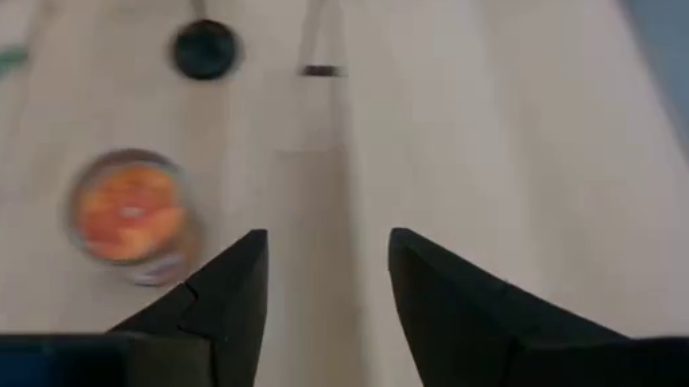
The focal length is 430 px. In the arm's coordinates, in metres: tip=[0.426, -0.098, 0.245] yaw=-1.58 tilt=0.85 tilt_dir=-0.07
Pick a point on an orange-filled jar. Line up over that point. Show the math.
Orange-filled jar: pixel (131, 215)
Where the gripper would land: (281, 353)
Gap right in the image: about -0.099 m
Gap up in the image: about 0.071 m
Image right, in the arm's axes = (cos(yaw), sin(yaw)) = (cos(-1.58), sin(-1.58)) = (-0.009, -1.000)
Image up, in the arm's axes = (-sin(yaw), cos(yaw)) = (1.000, -0.009)
Move = gap right * image right + gap up * image up = -0.099 * (-0.009, -1.000) + 0.071 * (1.000, -0.009) = (0.072, 0.098) m
Target = tip + move = (0.426, -0.098) + (0.072, 0.098) = (0.498, 0.000) m
Distance to move = sqrt(0.072^2 + 0.098^2) = 0.122 m
Lined up before moving (within 0.02 m)? 0.122 >= 0.02, so no
